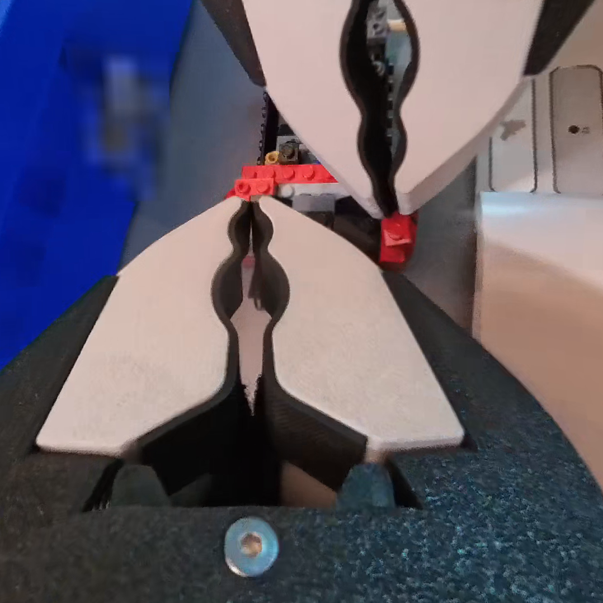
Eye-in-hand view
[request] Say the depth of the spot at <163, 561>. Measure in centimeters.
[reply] Roughly 5.2 cm.
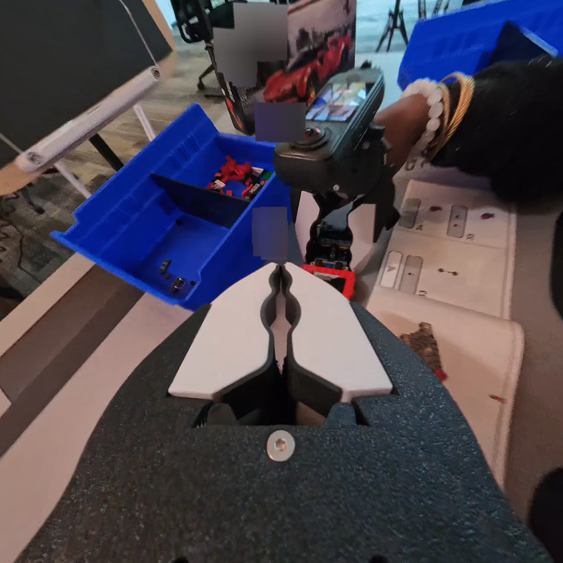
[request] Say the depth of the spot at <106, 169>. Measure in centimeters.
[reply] Roughly 197.4 cm.
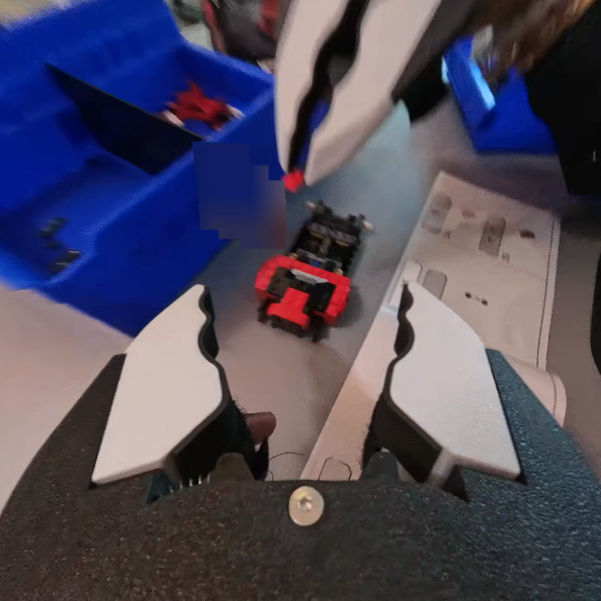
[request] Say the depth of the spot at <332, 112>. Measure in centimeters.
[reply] Roughly 14.2 cm.
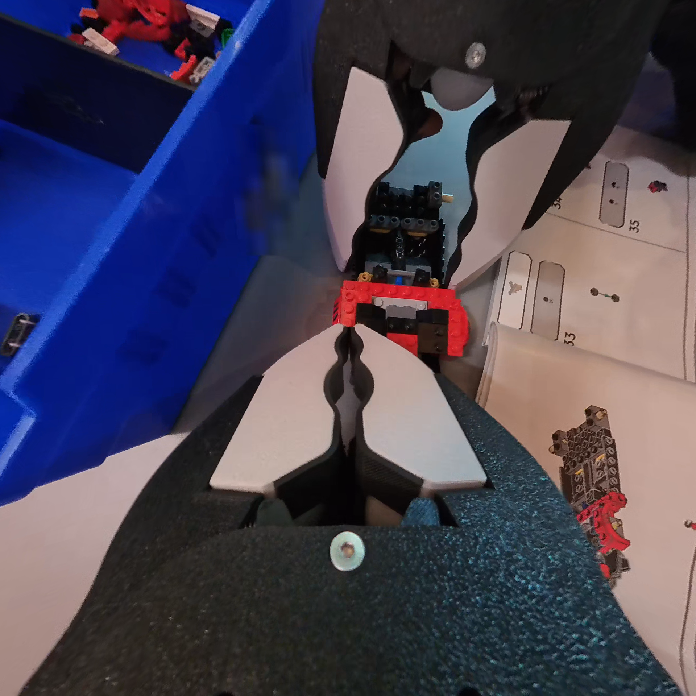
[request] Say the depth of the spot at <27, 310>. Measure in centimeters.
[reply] Roughly 16.0 cm.
